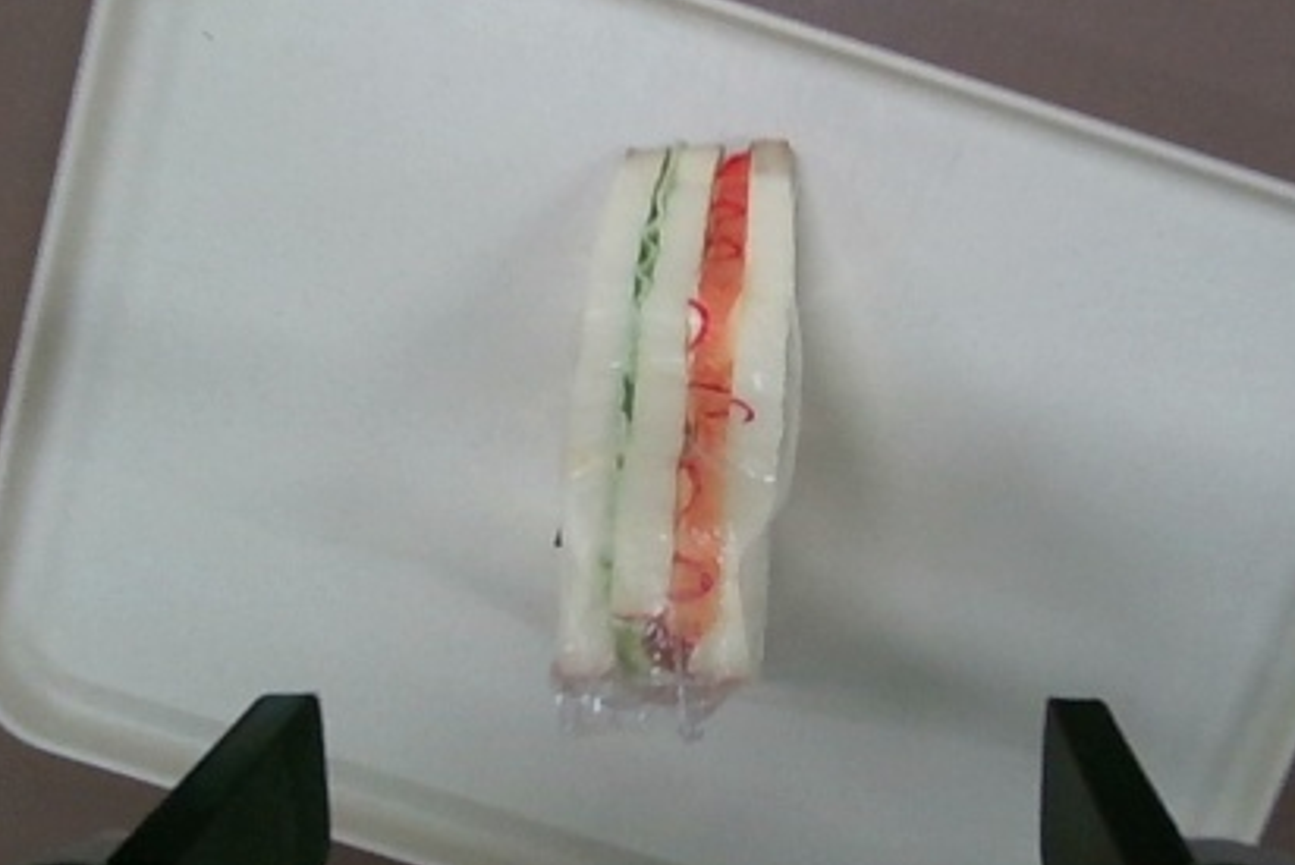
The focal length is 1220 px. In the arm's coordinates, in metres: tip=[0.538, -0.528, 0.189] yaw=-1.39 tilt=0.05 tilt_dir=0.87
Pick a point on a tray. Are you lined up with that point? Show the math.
Tray: pixel (1129, 379)
Where the gripper would land: (741, 504)
Offset right in the picture: about 0.105 m
Offset up in the picture: about 0.012 m
Picture right, in the arm's axes = (cos(yaw), sin(yaw)) = (cos(-1.39), sin(-1.39)) = (0.180, -0.984)
Picture up, in the arm's axes = (-sin(yaw), cos(yaw)) = (0.984, 0.180)
Move = offset right * picture right + offset up * picture up = 0.105 * (0.180, -0.984) + 0.012 * (0.984, 0.180) = (0.031, -0.101) m
Target = tip + move = (0.538, -0.528) + (0.031, -0.101) = (0.569, -0.629) m
Length of the move = sqrt(0.031^2 + (-0.101)^2) = 0.106 m
Lined up (within 0.02 m)? 0.106 >= 0.02, so no
